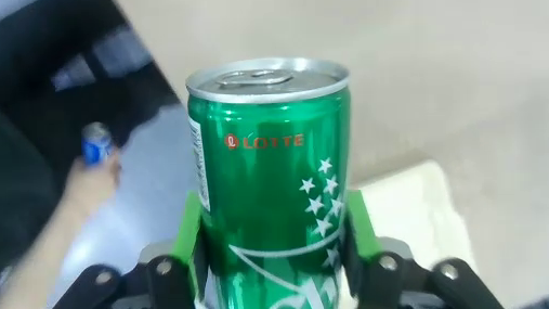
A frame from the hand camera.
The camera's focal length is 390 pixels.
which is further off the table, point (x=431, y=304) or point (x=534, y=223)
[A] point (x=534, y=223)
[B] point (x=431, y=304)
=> B
